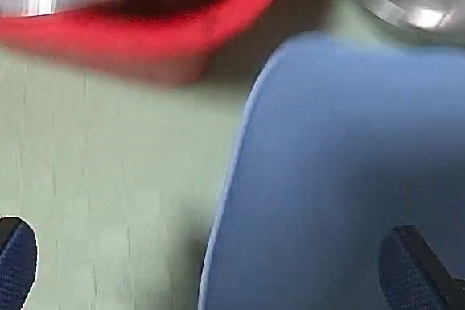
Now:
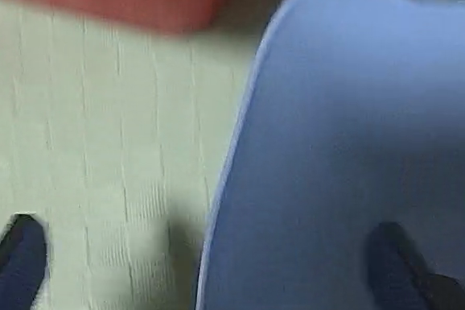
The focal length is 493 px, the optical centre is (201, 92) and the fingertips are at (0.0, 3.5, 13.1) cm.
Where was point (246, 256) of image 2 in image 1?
[243, 279]
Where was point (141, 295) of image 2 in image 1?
out of view
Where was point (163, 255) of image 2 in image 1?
[164, 287]
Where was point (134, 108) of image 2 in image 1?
[134, 154]
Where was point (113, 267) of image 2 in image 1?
[119, 300]
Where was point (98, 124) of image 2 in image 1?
[101, 169]
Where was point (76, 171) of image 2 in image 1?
[82, 213]
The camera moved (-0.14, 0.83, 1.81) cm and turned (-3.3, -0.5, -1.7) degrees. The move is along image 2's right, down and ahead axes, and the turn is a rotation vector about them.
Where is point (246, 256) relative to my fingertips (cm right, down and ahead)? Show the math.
Match in image 1: (243, 279)
Lens distortion: too large to triangulate
Depth ~ 12.2 cm
Right of the camera ~ 1.2 cm
Down from the camera ~ 4.2 cm
Offset = (right, down, depth) - fingertips = (1.2, 4.2, 12.2) - (0.0, 3.5, 13.1) = (1.2, 0.7, -0.9) cm
Between the fingers? yes
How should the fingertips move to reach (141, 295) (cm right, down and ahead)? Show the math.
Match in image 1: out of view, so can't triangulate
Depth ~ 17.1 cm
Right of the camera ~ -2.2 cm
Down from the camera ~ 7.5 cm
Offset = (right, down, depth) - fingertips = (-2.2, 7.5, 17.1) - (0.0, 3.5, 13.1) = (-2.2, 4.0, 4.0) cm
Between the fingers? no
